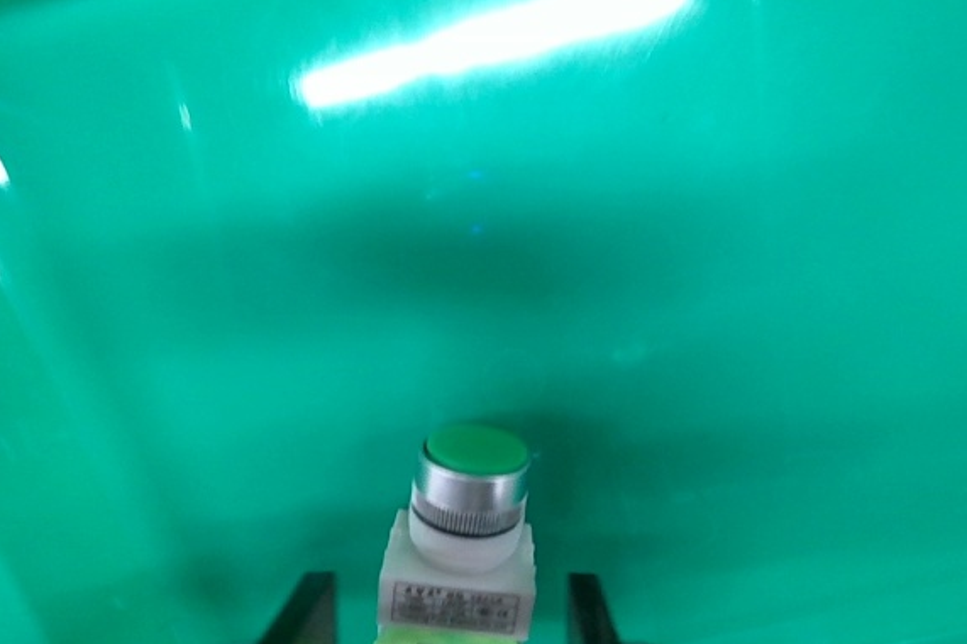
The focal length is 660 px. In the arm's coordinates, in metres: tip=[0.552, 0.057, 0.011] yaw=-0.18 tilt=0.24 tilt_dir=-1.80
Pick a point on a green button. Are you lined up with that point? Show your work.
Green button: pixel (471, 541)
Going straight down, the gripper lands at: (450, 606)
Offset right in the picture ≈ 0.006 m
Offset up in the picture ≈ 0.027 m
Picture right, in the arm's axes = (cos(yaw), sin(yaw)) = (cos(-0.18), sin(-0.18)) = (0.984, -0.179)
Picture up, in the arm's axes = (-sin(yaw), cos(yaw)) = (0.179, 0.984)
Move = offset right × picture right + offset up × picture up = 0.006 × (0.984, -0.179) + 0.027 × (0.179, 0.984) = (0.011, 0.025) m
Goal = tip + move = (0.552, 0.057) + (0.011, 0.025) = (0.563, 0.082) m
Length of the move = √(0.011² + 0.025²) = 0.027 m
Lined up (within 0.02 m)? 0.027 ≥ 0.02, so no
